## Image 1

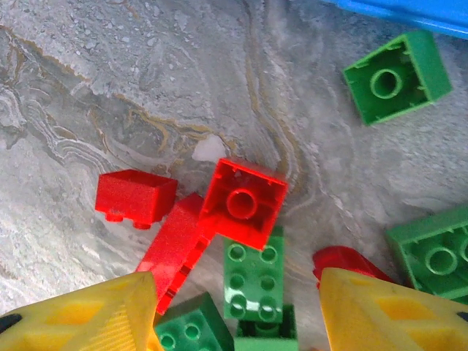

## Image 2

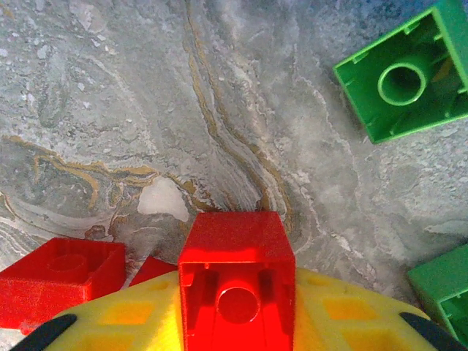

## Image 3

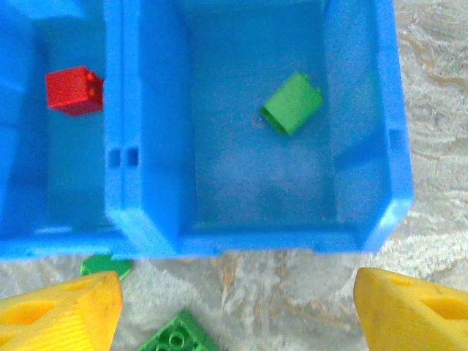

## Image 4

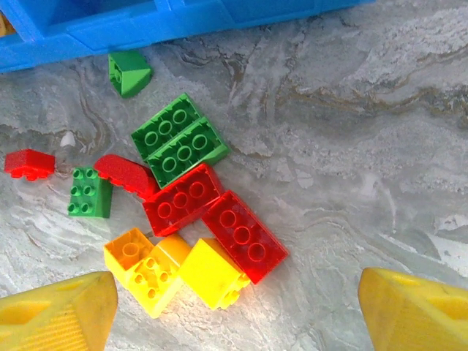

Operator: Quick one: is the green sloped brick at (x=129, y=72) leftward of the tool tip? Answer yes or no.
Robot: yes
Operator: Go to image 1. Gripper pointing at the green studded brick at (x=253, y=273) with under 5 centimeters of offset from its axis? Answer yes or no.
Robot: yes
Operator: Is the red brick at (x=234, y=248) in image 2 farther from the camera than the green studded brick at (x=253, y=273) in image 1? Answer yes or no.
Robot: no
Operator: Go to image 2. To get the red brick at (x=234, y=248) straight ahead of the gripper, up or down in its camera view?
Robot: up
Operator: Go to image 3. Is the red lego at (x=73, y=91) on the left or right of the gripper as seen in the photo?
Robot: left
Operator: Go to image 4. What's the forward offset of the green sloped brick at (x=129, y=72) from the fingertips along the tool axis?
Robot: 21.5 centimeters
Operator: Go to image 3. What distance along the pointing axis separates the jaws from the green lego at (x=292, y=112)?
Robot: 16.6 centimeters
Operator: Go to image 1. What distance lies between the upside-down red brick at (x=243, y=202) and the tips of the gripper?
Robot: 4.2 centimeters
